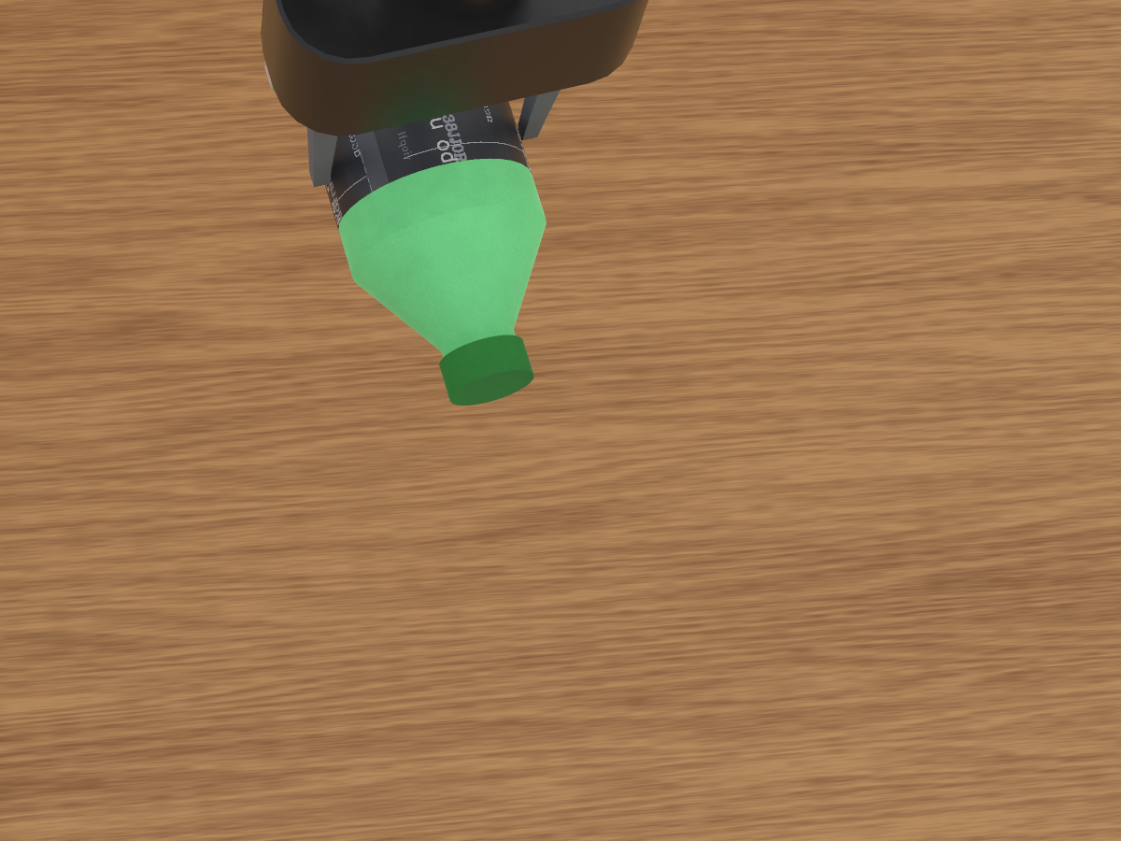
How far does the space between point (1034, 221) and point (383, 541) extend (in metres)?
0.485

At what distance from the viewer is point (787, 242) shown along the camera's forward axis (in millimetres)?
1934

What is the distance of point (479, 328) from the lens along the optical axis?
1.010 metres

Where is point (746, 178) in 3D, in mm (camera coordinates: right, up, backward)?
(121, 157, -1944)

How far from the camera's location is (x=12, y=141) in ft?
6.184

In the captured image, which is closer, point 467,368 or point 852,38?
point 467,368

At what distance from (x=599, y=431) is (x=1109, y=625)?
1.128 feet

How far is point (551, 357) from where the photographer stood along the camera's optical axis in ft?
6.191

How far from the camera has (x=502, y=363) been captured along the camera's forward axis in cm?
100.5

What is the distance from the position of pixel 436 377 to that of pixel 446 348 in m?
0.860

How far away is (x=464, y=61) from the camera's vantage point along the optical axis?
2.954 ft

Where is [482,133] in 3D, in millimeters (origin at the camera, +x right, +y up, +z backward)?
(-26, 97, -1013)

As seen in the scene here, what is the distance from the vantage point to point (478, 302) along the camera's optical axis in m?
1.008

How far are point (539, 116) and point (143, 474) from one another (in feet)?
2.796

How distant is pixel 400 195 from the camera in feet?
3.289

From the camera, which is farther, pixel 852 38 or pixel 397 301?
pixel 852 38

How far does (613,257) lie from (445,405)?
0.491 ft

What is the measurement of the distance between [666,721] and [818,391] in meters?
0.240

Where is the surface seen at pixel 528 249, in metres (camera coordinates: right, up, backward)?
(-0.011, 0.059, -1.020)

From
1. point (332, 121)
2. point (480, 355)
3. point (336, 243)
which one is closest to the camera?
point (332, 121)

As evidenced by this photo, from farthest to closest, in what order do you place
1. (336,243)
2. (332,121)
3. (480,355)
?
(336,243) → (480,355) → (332,121)

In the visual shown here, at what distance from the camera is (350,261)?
102.2 cm
